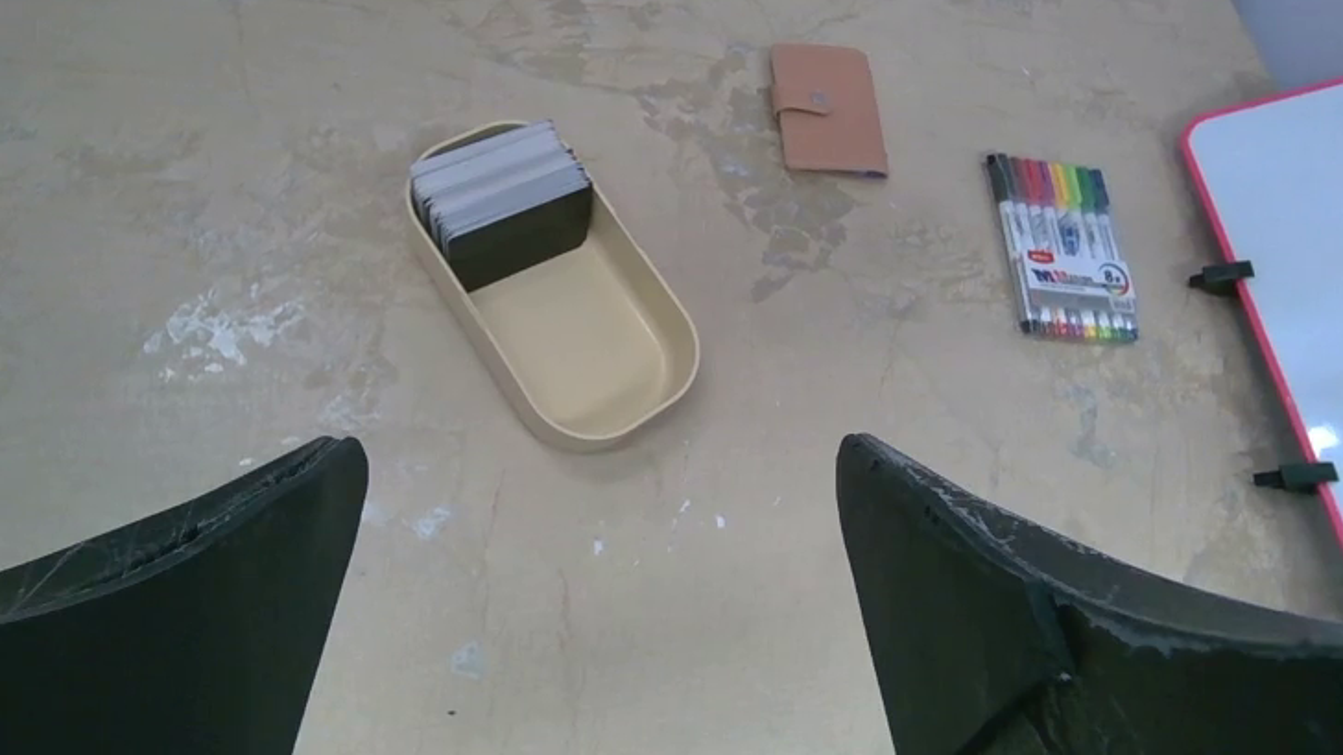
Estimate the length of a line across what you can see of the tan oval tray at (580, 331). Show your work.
Actual span ~ 10.6 cm
Edge pixels: (471, 339), (628, 234)
Span in the image = sqrt((628 - 471)**2 + (339 - 234)**2) = 189 px
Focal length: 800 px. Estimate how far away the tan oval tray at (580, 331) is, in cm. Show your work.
Depth = focal length * actual span / span in the image = 800 * 10.6 / 189 = 44.9 cm
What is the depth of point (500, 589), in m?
0.401
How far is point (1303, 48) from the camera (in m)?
0.738
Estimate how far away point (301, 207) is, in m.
0.448
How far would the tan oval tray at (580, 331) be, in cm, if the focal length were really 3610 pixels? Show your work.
Depth = focal length * actual span / span in the image = 3610 * 10.6 / 189 = 202.5 cm
